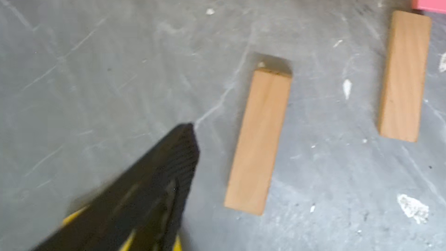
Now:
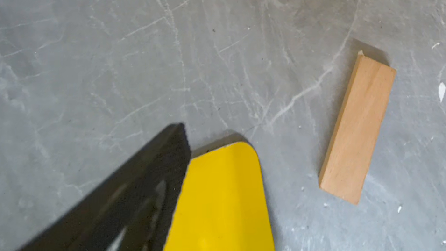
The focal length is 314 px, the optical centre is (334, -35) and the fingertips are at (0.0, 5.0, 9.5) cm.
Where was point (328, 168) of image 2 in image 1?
[230, 186]
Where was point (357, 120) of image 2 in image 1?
[255, 135]
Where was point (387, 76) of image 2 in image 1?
[282, 86]
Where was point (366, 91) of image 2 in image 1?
[262, 105]
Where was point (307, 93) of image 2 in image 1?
[210, 114]
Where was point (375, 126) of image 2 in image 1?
[273, 138]
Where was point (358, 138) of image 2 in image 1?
[258, 152]
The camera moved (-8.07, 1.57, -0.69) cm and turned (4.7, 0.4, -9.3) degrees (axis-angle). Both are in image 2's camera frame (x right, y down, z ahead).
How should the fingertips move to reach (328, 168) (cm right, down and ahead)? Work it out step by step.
Match in image 1: (230, 186)
Lens distortion: small
With the camera's turn undone = (230, 186) rotated by (-4.7, -0.4, 9.3) degrees = (182, 206)
Parallax in x = 182 - 328 = -146 px
Pixels from centre = 182 - 334 = -152 px
Depth = (focal length × move right - pixels from centre × move ahead) / parallax = (314 × (-8.07) - (-152) × (-0.69)) / (-146) = (-2533.98 - 104.88) / (-146) = -2638.86 / (-146) = 18.1 cm
Right of the camera ≈ -0.4 cm
Down from the camera ≈ 11.0 cm
From the fingertips = (right, down, depth) - fingertips = (-0.4, 11.0, 18.1) - (0.0, 5.0, 9.5) = (-0.4, 6.0, 8.6) cm
Is that point where the fingertips would close? no
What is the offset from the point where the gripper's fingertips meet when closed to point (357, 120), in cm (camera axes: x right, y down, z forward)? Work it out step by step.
Match in image 1: (255, 135)
Lens distortion: small
With the camera's turn undone = (255, 135) rotated by (-4.7, -0.4, 9.3) degrees = (219, 154)
Parallax in x = 219 - 357 = -138 px
Pixels from centre = 219 - 334 = -115 px
Depth = (focal length × move right - pixels from centre × move ahead) / parallax = (314 × (-8.07) - (-115) × (-0.69)) / (-138) = (-2533.98 - 79.35) / (-138) = -2613.33 / (-138) = 18.9 cm
Right of the camera ≈ 1.4 cm
Down from the camera ≈ 8.7 cm
From the fingertips = (right, down, depth) - fingertips = (1.4, 8.7, 18.9) - (0.0, 5.0, 9.5) = (1.4, 3.7, 9.4) cm
Is that point where the fingertips would close? no
